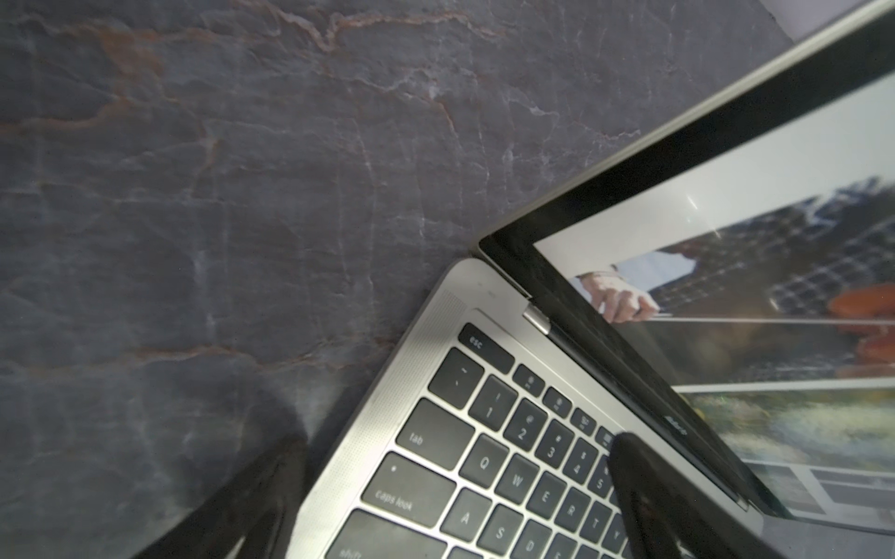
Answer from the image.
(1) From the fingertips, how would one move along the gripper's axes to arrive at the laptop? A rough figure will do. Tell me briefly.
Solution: The fingertips need to go 0.07 m right, 0.04 m up and 0.02 m forward.
